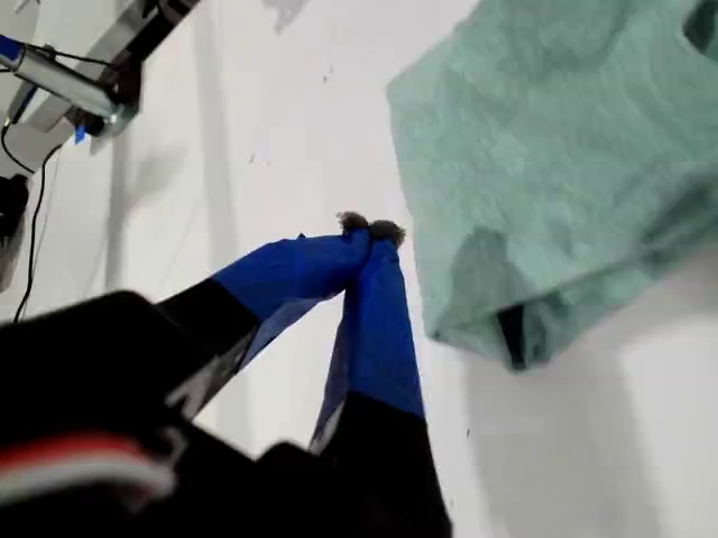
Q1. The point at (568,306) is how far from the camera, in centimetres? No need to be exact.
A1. about 24 cm

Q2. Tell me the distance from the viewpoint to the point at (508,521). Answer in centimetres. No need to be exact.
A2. about 25 cm

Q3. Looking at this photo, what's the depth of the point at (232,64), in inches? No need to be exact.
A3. about 17 in

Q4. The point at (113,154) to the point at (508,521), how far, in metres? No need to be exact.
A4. about 0.47 m

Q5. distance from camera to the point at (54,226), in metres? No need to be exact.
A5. about 0.59 m

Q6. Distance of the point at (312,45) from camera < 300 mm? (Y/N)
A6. N

